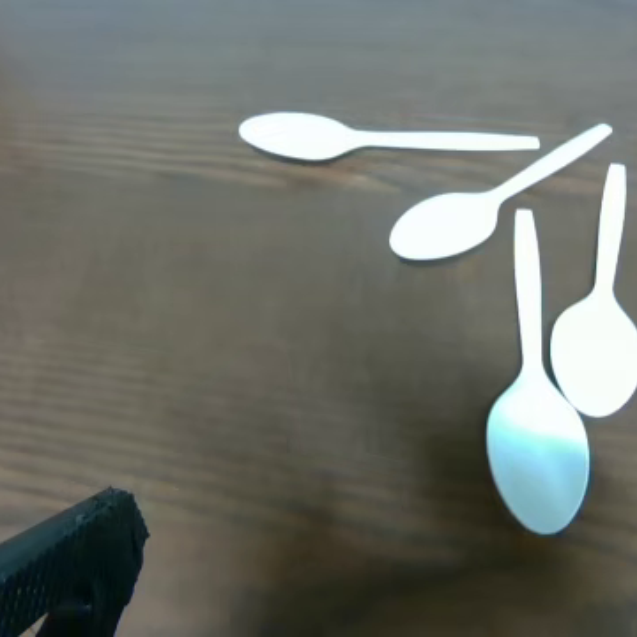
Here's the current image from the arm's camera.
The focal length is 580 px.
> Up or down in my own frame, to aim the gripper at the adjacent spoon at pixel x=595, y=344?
down
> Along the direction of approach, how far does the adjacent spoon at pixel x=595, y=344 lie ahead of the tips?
14.3 cm
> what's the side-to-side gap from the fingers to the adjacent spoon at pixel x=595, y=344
right: 8.1 cm
